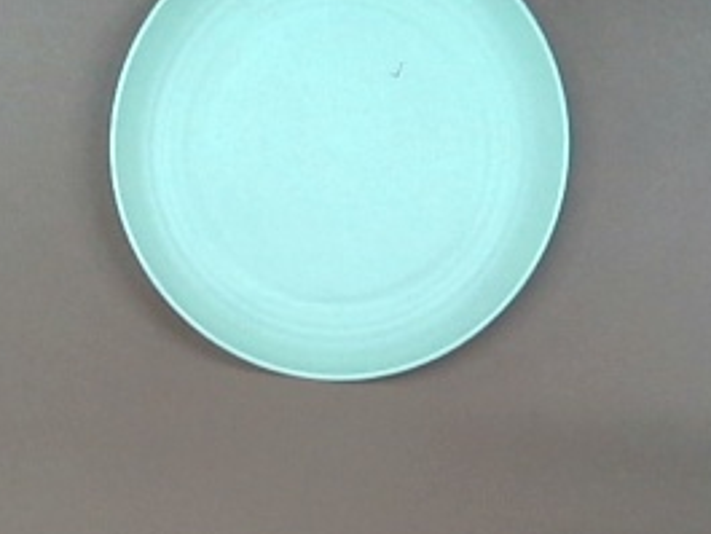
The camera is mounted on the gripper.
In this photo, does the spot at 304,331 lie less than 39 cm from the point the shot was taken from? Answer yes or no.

No.

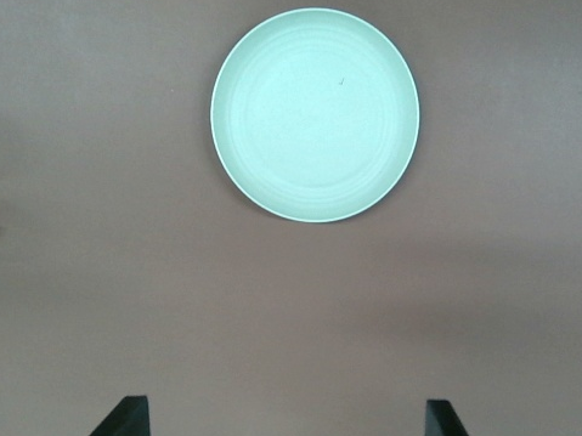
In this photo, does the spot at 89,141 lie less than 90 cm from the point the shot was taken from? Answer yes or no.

Yes.

